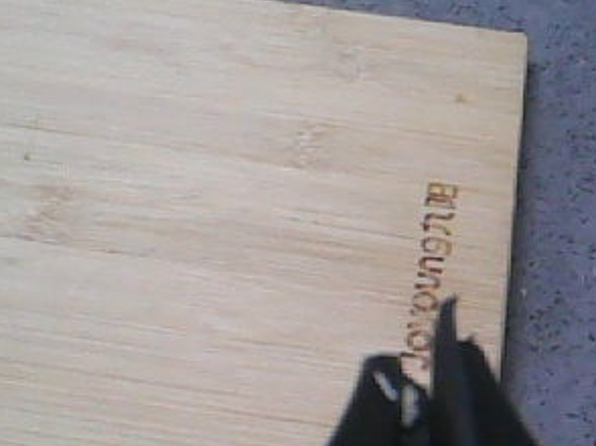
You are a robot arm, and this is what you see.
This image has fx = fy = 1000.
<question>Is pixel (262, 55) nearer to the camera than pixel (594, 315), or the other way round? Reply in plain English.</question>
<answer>Pretty sure it's pixel (594, 315).</answer>
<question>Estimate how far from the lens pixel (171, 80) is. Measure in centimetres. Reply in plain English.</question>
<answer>Roughly 35.8 cm from the viewpoint.</answer>
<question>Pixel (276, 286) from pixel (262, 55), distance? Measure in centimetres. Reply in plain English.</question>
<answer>About 10.4 cm.</answer>
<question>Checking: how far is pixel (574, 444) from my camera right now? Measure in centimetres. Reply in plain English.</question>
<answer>Maybe 28.3 cm.</answer>
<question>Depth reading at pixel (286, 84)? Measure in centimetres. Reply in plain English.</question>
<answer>Around 35.6 cm.</answer>
